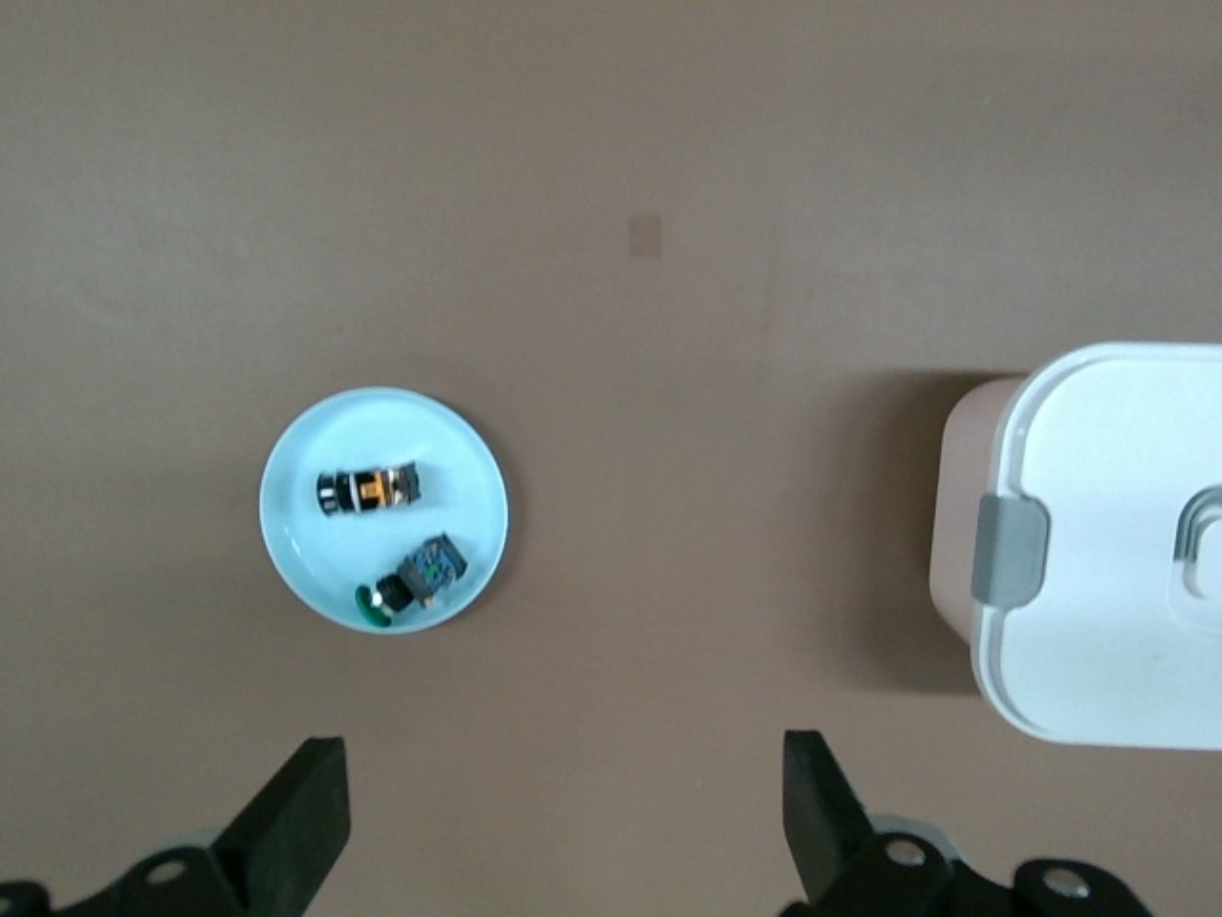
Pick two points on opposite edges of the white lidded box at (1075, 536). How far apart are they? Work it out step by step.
Physical span ≈ 22.8 cm
Edges: (1075, 350), (1075, 742)
Span in the image = 742 - 350 = 392 px
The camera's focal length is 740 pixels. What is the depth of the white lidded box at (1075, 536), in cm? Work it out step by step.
Depth = focal length · physical span / span in the image = 740 · 22.8 / 392 = 43.0 cm
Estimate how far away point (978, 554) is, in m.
0.43
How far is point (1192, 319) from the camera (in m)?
0.55
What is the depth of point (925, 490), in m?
0.57
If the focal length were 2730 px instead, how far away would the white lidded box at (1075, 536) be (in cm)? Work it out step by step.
Depth = focal length · physical span / span in the image = 2730 · 22.8 / 392 = 158.8 cm
